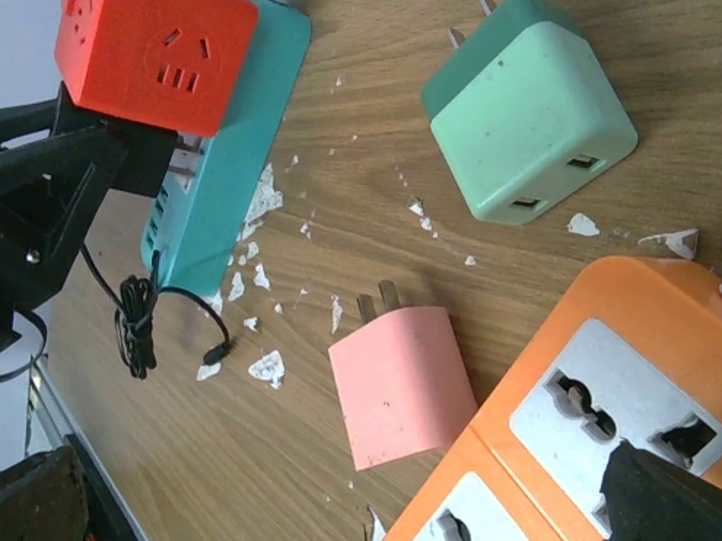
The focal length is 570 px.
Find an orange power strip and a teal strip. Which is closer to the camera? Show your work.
Orange power strip: at (557, 474), depth ≈ 12.2 cm
Teal strip: at (229, 124), depth ≈ 25.9 cm
Depths: 12.2 < 25.9
Closer to the camera: orange power strip
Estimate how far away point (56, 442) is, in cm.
64.1
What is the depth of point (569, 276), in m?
0.154
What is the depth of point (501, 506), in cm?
13.3
